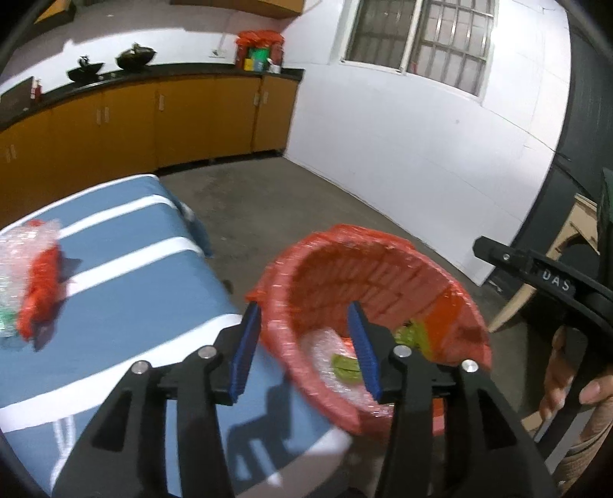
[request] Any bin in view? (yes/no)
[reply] yes
